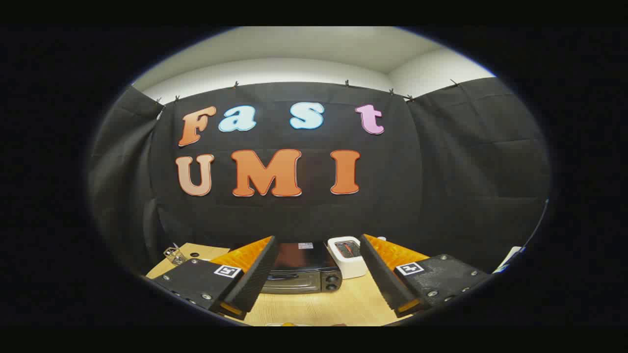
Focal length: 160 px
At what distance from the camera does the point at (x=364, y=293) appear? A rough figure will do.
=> 42 cm.
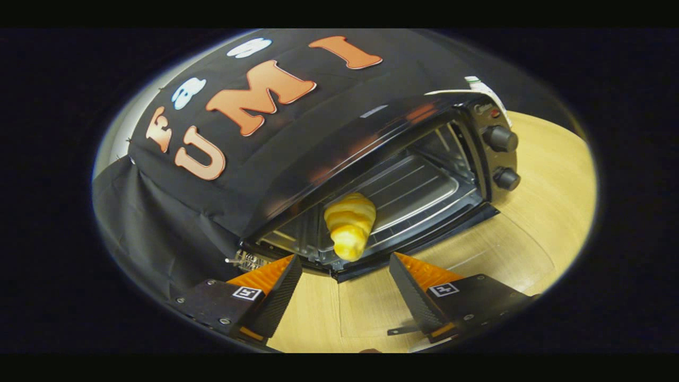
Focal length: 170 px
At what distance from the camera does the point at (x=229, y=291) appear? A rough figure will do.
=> 7 cm.
